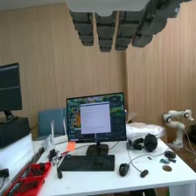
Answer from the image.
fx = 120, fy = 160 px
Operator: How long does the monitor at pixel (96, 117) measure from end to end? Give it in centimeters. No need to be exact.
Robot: My estimate is 53 cm.
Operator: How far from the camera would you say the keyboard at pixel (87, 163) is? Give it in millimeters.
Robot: Around 954 mm.
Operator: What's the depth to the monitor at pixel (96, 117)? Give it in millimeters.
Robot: Somewhere near 1099 mm.
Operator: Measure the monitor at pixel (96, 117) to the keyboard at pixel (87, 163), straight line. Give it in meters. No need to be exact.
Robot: About 0.30 m, straight-line.
